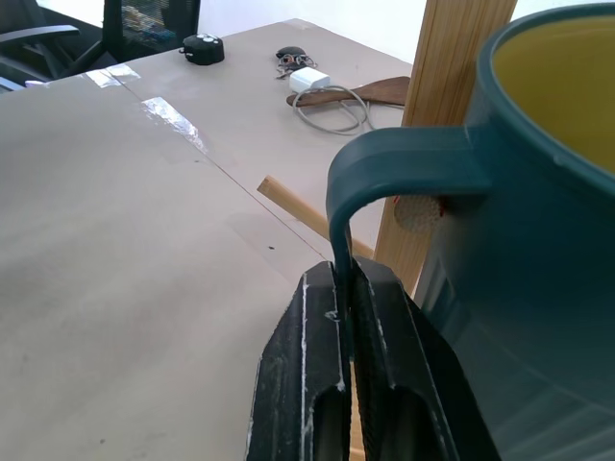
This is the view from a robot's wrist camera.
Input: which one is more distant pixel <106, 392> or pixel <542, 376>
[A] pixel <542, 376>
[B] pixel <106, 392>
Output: [B] pixel <106, 392>
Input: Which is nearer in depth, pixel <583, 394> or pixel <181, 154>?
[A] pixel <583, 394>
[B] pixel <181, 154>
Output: [A] pixel <583, 394>
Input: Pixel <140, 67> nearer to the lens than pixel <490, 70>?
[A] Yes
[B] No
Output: [B] No
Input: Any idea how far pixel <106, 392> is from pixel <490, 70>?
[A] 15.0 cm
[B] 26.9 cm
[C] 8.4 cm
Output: [B] 26.9 cm
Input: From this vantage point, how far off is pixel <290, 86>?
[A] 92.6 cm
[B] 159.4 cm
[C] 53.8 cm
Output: [C] 53.8 cm
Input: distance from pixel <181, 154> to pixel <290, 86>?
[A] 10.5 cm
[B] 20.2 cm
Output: [B] 20.2 cm
